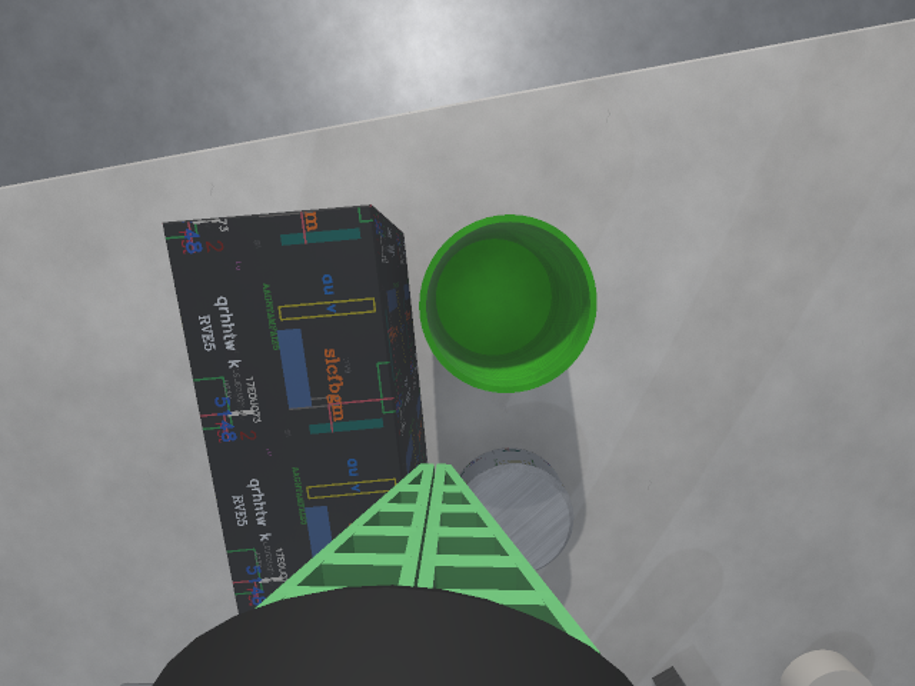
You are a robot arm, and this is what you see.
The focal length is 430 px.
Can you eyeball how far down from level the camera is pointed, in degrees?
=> 80 degrees
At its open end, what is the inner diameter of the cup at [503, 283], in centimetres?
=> 8.8 centimeters
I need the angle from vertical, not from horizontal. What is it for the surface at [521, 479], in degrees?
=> 88 degrees
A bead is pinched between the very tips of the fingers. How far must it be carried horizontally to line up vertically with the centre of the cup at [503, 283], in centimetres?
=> 6.1 centimeters
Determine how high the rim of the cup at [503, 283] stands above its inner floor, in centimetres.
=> 7.0 centimeters
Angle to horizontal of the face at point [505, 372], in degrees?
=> 88 degrees
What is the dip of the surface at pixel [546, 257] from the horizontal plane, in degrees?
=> 84 degrees
